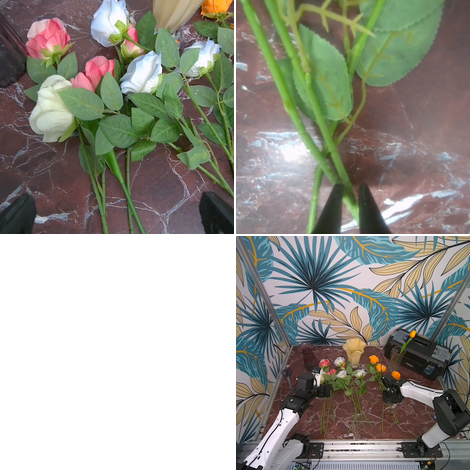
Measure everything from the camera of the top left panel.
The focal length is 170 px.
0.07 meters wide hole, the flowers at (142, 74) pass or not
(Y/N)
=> Y
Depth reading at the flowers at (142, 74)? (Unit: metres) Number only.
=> 0.253
